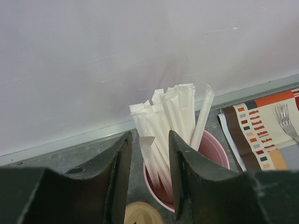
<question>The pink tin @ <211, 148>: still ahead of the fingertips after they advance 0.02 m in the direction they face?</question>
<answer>yes</answer>
